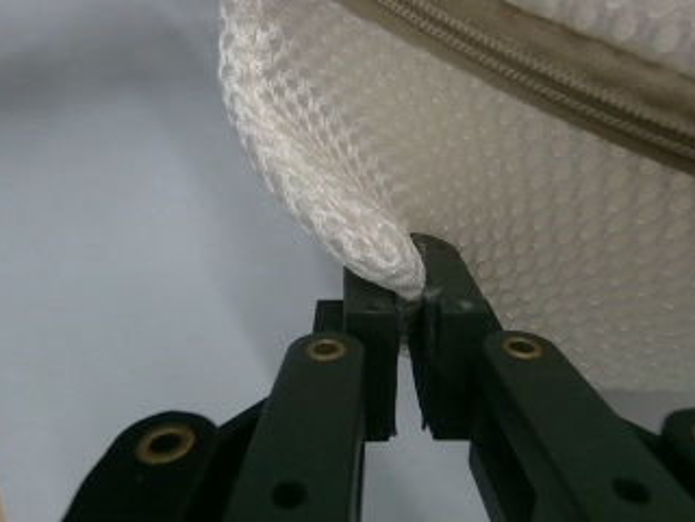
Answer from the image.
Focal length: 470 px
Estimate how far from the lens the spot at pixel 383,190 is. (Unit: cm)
12.1 centimeters.
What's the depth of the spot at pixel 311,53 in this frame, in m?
0.104 meters.
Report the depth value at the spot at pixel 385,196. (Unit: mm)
122 millimeters.
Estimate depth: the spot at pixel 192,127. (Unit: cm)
24.6 centimeters.
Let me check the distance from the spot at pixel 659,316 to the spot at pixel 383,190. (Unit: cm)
7.1 centimeters.
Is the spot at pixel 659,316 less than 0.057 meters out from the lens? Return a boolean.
False
